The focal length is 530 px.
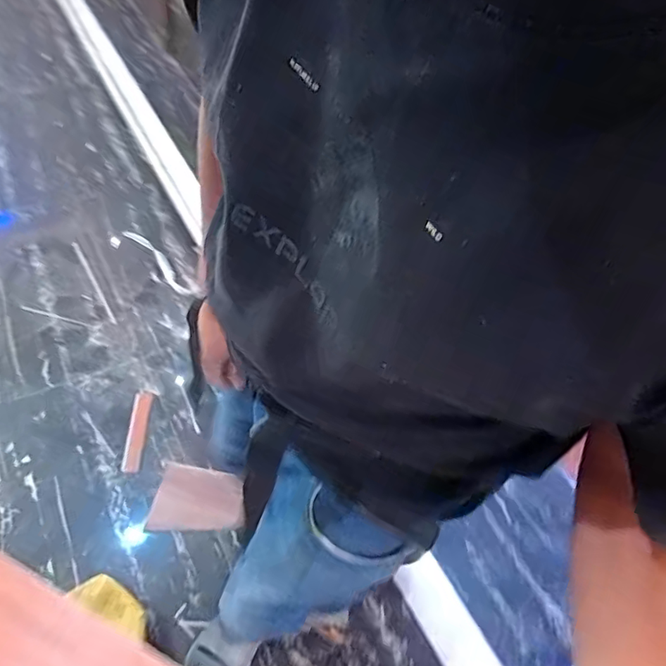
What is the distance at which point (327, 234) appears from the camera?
0.904 feet

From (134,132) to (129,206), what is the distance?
64.1cm

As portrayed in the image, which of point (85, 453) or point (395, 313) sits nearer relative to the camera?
point (395, 313)

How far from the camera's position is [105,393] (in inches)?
60.89

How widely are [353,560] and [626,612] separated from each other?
27.6cm

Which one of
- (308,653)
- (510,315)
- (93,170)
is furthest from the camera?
(93,170)

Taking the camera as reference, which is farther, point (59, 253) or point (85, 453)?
point (59, 253)

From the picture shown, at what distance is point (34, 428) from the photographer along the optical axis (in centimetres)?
144.6

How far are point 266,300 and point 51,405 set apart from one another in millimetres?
1390

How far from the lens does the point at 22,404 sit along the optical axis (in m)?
1.491

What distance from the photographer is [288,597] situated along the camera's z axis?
0.664 meters

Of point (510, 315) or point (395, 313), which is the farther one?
point (395, 313)

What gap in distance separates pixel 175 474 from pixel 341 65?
136.4cm

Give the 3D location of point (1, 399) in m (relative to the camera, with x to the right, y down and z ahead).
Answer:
(-0.926, 0.186, 1.488)

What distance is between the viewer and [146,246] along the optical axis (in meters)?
1.958

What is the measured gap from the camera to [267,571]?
0.674m

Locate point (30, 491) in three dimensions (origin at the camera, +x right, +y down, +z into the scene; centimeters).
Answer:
(-76.0, 39.9, 133.8)

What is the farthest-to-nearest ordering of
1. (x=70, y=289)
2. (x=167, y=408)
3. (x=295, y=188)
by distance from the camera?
(x=70, y=289)
(x=167, y=408)
(x=295, y=188)

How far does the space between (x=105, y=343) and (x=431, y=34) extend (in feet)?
5.371

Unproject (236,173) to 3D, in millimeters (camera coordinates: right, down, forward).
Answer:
(-54, -90, 299)

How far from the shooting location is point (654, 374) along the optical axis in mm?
207

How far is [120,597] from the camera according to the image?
1138 mm

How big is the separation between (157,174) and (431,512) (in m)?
2.120
